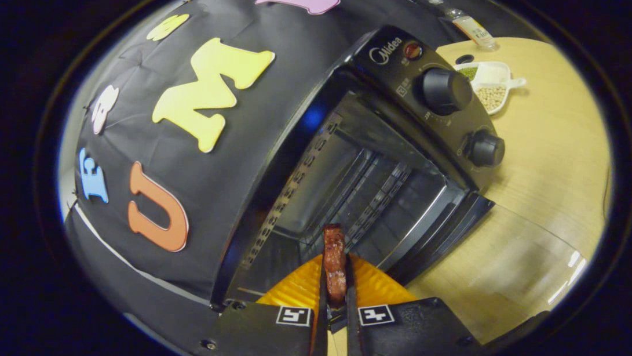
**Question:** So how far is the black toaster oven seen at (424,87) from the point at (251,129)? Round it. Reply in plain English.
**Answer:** About 46 cm apart.

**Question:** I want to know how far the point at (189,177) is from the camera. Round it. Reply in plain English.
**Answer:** The point at (189,177) sits about 47 cm away.

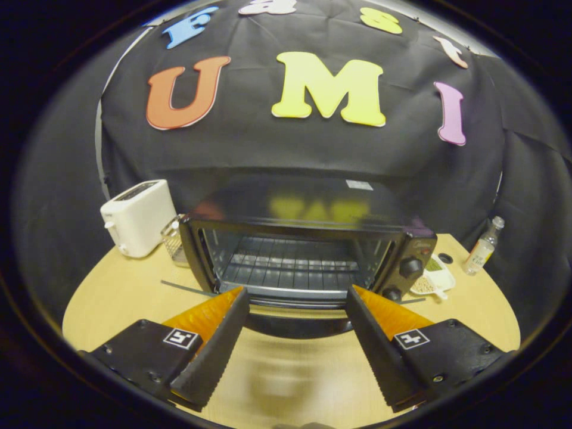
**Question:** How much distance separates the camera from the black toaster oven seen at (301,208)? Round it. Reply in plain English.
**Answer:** I'd estimate 25 cm.

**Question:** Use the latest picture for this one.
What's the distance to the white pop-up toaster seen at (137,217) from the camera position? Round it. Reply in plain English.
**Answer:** Its depth is about 36 cm.

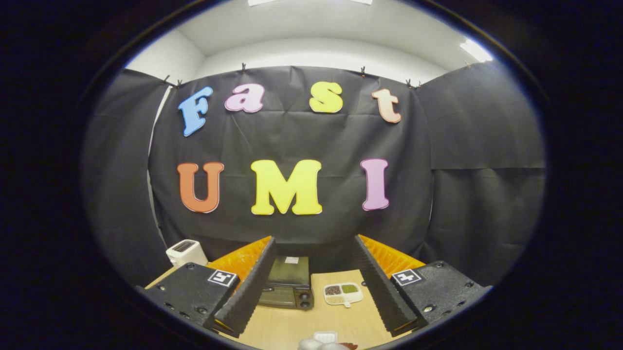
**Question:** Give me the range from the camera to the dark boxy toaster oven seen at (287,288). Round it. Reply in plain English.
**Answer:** Looks like 35 cm.

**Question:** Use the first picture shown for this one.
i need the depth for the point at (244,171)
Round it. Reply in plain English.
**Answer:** It's roughly 49 cm from the lens.

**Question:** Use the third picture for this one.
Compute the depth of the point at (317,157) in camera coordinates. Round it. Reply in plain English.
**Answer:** The depth is 79 cm.

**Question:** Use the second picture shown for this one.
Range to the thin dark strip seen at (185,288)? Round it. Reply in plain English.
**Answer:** The thin dark strip seen at (185,288) sits about 33 cm away.

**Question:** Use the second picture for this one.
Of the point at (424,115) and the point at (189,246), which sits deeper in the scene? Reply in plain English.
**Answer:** The point at (424,115) is the more distant one.

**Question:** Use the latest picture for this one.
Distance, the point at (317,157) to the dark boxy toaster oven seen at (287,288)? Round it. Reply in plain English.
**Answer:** Just about 67 cm.

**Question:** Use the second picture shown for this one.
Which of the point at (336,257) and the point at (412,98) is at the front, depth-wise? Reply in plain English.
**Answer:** The point at (336,257), it seems.

